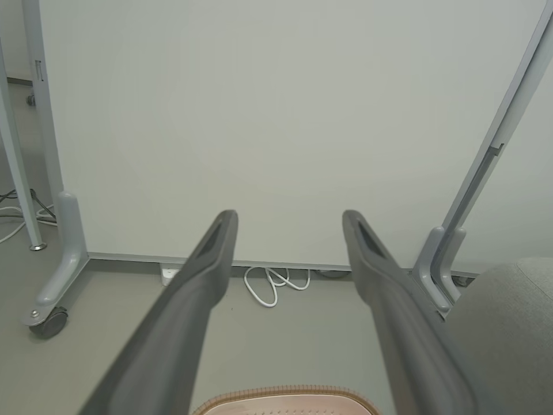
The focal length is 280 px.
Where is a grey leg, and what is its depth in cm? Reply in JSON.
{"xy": [73, 263], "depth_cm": 64.7}
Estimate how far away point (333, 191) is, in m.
0.710
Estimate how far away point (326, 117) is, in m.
0.619
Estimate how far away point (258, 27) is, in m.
0.521
